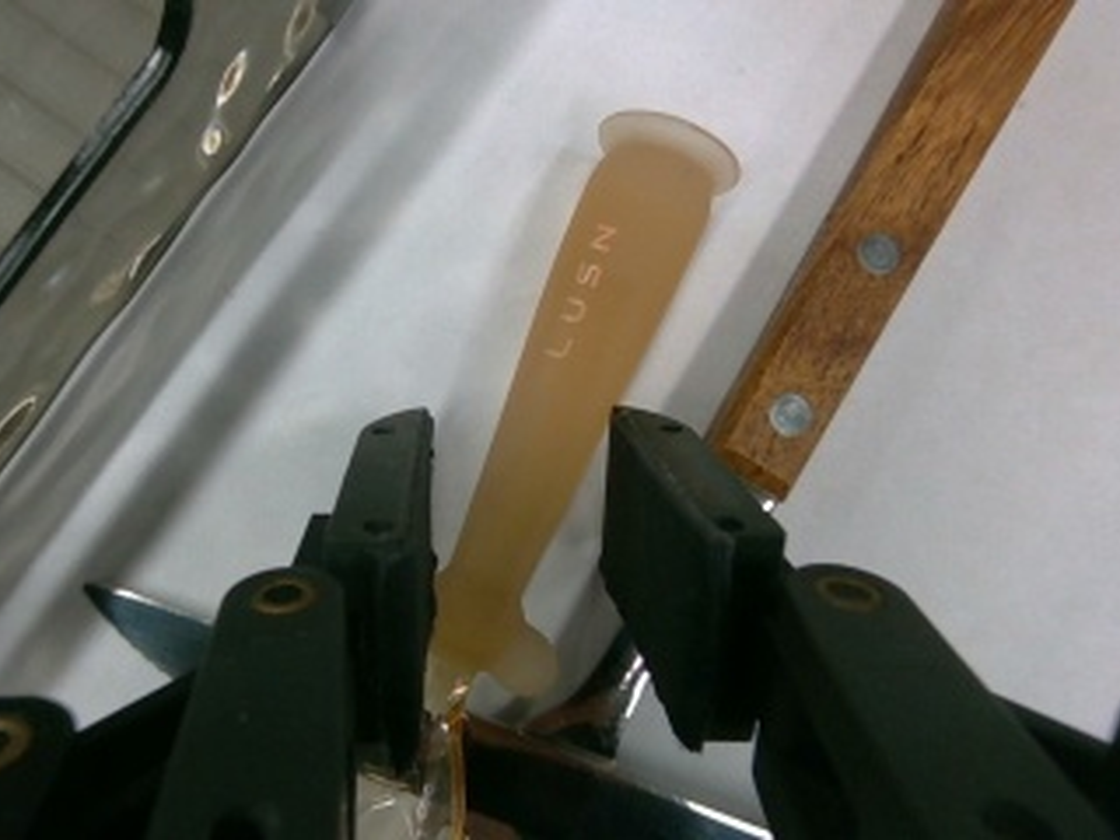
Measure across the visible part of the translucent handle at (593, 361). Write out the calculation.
True span ~ 8.8 cm
Endpoints: (481, 671), (680, 122)
Apparent span = sqrt((680 - 481)**2 + (671 - 122)**2) = 584 px
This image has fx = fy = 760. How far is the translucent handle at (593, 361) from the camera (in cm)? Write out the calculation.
Distance = focal length * true span / apparent span = 760 * 8.8 / 584 = 11.5 cm
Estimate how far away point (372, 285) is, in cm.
11.5
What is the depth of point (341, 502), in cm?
7.7
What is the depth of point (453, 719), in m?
0.10
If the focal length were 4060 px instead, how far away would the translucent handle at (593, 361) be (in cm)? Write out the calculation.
Distance = focal length * true span / apparent span = 4060 * 8.8 / 584 = 61.2 cm
